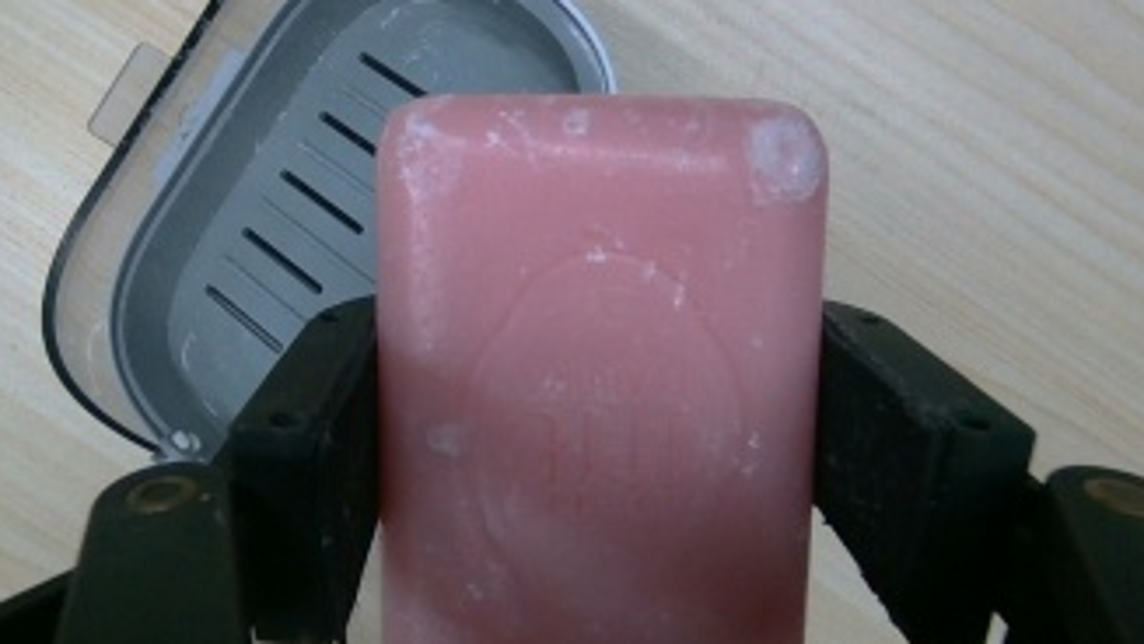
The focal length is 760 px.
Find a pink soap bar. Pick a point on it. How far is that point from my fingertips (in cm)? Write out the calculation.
Where the fingertips would meet: pixel (583, 348), depth ~ 11.2 cm
Pink soap bar: pixel (599, 281), depth ~ 8.1 cm
Forward = object depth - fingertip depth = 8.1 - 11.2 = -3.1 cm
Right of the fingertips ~ -0.1 cm
Down from the fingertips ~ -0.9 cm
Distance = sqrt(forward**2 + right**2 + down**2) = sqrt((-3.1)**2 + (-0.1)**2 + (-0.9)**2) = 3.2 cm
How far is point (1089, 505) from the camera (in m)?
0.07
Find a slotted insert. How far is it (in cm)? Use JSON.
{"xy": [253, 243], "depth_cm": 17.9}
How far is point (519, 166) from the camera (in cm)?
8.1
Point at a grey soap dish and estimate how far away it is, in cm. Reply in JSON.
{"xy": [369, 15], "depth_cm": 17.8}
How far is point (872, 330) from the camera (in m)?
0.09
